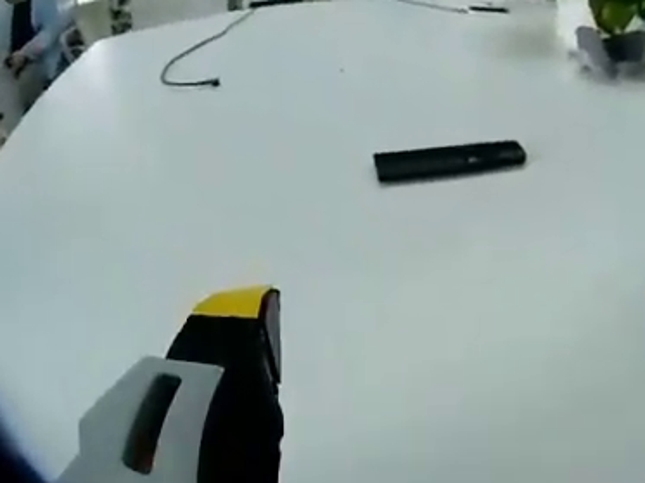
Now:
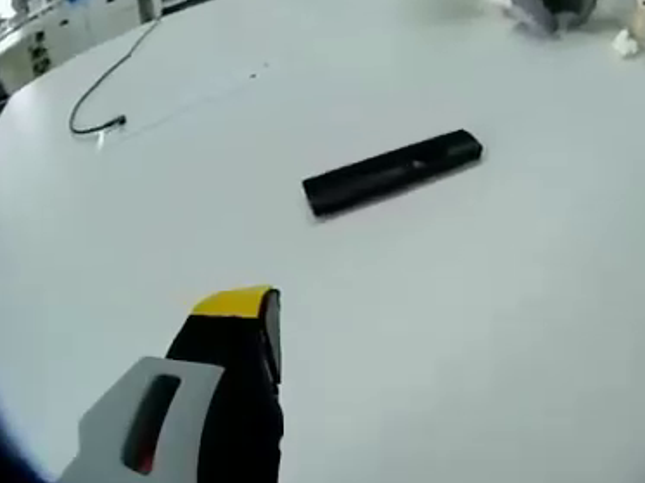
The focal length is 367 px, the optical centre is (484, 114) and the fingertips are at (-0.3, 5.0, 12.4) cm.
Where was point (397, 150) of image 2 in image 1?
[457, 146]
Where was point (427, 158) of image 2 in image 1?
[481, 156]
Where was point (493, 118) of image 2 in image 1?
[545, 139]
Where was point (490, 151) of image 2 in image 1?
[535, 160]
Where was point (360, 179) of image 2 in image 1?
[423, 161]
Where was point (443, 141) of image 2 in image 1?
[497, 146]
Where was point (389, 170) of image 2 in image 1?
[448, 159]
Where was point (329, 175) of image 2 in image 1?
[397, 154]
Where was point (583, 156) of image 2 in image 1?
[615, 179]
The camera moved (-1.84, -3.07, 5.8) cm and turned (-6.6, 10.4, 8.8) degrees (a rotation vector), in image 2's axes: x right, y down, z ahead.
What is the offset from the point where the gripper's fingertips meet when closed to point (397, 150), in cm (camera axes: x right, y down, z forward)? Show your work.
Same point in image 1: (457, 146)
Lens distortion: small
Corrected for the turn = (457, 146) rotated by (6.6, -10.4, -8.8) degrees = (391, 113)
Parallax in y = 113 - 150 = -37 px
Pixels from centre = 113 - 114 = -1 px
Depth = (focal length * move down - pixels from centre * move ahead) / parallax = (367 * (-3.07) - (-1) * 5.8) / (-37) = (-1126.69 - (-5.8)) / (-37) = -1120.89 / (-37) = 30.3 cm
Right of the camera: about -7.4 cm
Down from the camera: about 3.0 cm
From the fingertips = (right, down, depth) - fingertips = (-7.4, 3.0, 30.3) - (-0.3, 5.0, 12.4) = (-7.1, -2.0, 17.9) cm
Between the fingers? no
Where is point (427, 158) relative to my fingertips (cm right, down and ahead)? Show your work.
Same point in image 1: (481, 156)
Lens distortion: small
Corrected for the turn = (481, 156) rotated by (6.6, -10.4, -8.8) degrees = (417, 119)
Parallax in y = 119 - 158 = -39 px
Pixels from centre = 119 - 114 = 5 px
Depth = (focal length * move down - pixels from centre * move ahead) / parallax = (367 * (-3.07) - 5 * 5.8) / (-39) = (-1126.69 - 29) / (-39) = -1155.69 / (-39) = 29.6 cm
Right of the camera = (x - centre x) * depth / focal length = (427 - 484) * 29.6 / 367 = -4.6 cm
Down from the camera = (y - centre y) * depth / focal length = (158 - 114) * 29.6 / 367 = 3.5 cm
From the fingertips = (right, down, depth) - fingertips = (-4.6, 3.5, 29.6) - (-0.3, 5.0, 12.4) = (-4.3, -1.5, 17.2) cm
Between the fingers? no
